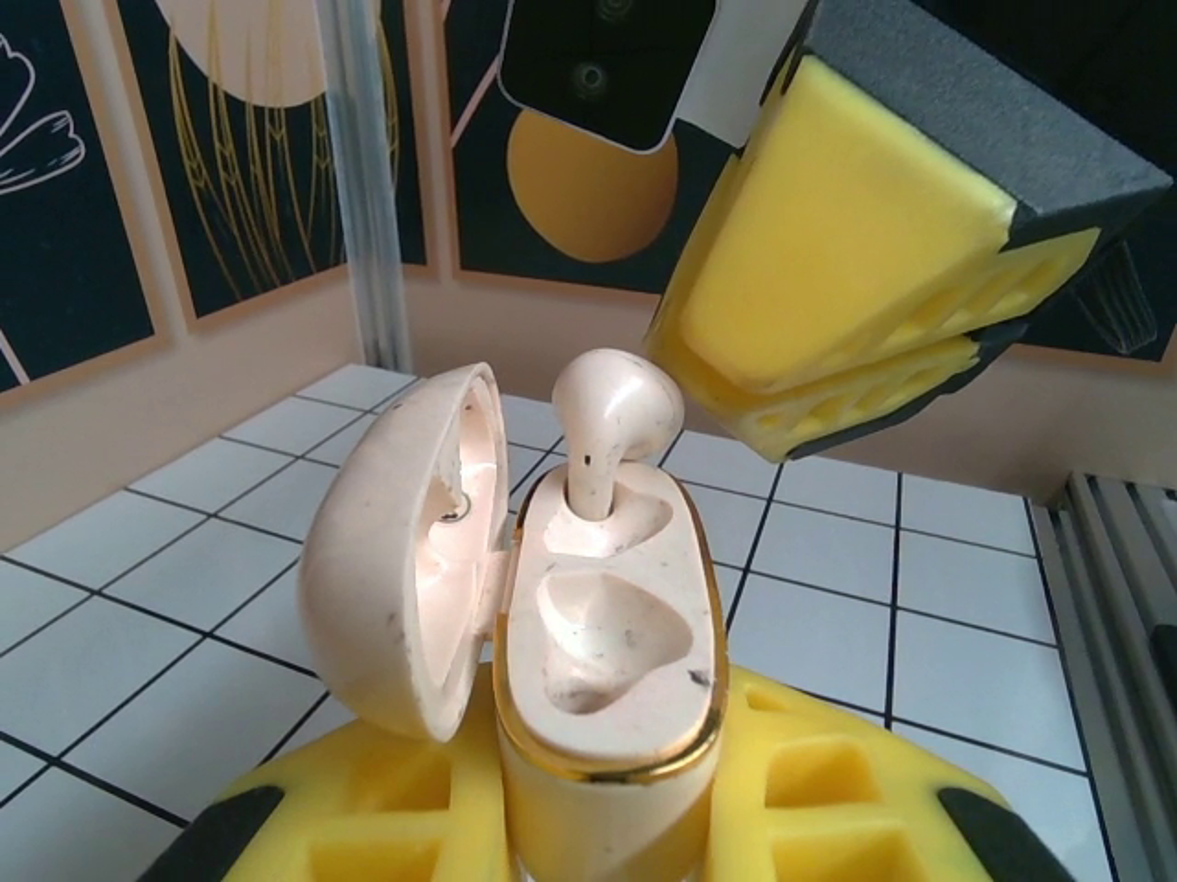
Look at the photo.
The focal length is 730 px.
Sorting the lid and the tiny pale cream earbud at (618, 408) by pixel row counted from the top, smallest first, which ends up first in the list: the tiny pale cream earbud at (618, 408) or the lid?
The tiny pale cream earbud.

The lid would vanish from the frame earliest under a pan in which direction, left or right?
Right.

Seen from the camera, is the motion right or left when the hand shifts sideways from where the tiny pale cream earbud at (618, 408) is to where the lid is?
Left.

